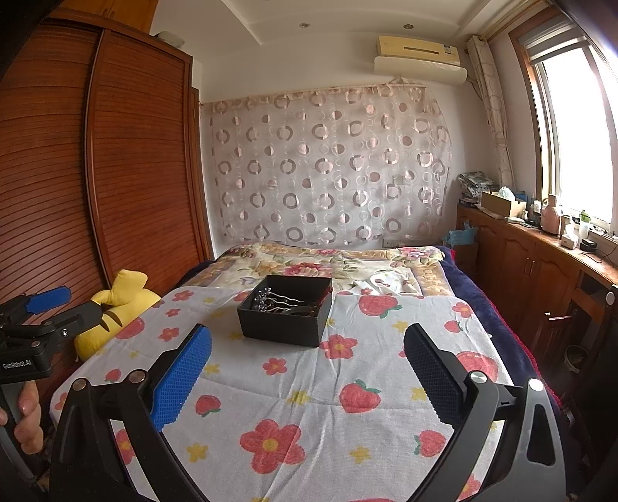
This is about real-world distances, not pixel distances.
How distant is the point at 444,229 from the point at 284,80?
2.04 metres

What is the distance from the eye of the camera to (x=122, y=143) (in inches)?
27.42

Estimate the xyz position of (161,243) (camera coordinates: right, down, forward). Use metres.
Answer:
(-0.738, -0.083, 1.037)

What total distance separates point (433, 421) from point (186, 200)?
4.732 ft

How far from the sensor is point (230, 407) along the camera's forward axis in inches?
9.16

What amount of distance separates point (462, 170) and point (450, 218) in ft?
1.58

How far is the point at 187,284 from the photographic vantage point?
106.5cm

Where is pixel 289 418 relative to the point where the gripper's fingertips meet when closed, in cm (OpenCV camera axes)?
(-2.2, 13.8, 9.3)

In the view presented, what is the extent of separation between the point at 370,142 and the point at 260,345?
6.477 ft

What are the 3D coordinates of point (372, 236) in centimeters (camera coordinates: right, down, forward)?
(59.0, -21.9, 213.5)

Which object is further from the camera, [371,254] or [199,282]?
[371,254]

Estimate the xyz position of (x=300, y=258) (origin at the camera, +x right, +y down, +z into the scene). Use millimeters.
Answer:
(-44, -11, 1413)

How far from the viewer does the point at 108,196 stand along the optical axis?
67.7cm

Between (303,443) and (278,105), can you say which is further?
(278,105)

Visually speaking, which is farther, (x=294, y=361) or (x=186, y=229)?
(x=186, y=229)

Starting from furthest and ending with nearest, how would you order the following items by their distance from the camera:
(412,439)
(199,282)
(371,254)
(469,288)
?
(371,254), (199,282), (469,288), (412,439)

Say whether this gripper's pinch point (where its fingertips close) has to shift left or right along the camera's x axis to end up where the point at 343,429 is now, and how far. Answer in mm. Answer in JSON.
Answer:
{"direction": "right", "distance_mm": 36}

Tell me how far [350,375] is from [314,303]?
0.17 metres

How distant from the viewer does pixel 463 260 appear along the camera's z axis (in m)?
1.57

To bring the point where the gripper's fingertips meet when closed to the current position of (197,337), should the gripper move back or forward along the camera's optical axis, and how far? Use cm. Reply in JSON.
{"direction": "back", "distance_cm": 3.5}

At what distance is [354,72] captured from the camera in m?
1.62

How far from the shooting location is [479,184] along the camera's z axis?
1575mm

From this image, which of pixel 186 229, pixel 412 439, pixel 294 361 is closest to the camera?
pixel 412 439

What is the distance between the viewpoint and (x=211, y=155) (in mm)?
2064

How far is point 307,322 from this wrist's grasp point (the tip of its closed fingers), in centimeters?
19.6

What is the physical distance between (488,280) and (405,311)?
4.956 ft

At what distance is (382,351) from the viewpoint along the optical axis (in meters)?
0.31
